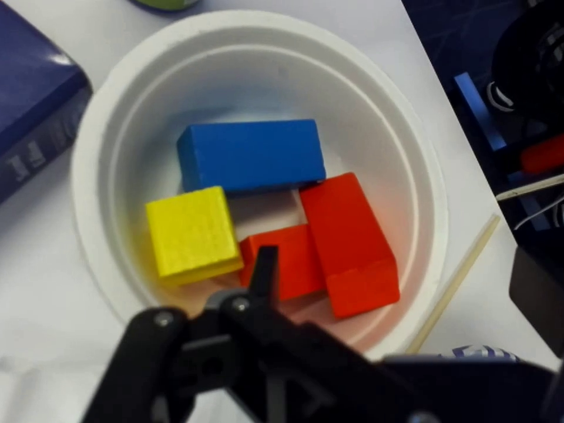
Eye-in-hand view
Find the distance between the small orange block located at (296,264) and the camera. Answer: 18.4 cm
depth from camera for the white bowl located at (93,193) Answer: 14.8 cm
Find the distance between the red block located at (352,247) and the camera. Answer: 18.0 cm
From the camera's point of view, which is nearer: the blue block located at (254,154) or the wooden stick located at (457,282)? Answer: the blue block
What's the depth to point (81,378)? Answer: 17.3 cm
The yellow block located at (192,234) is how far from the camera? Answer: 16.7 cm
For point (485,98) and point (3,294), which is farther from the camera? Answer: point (485,98)
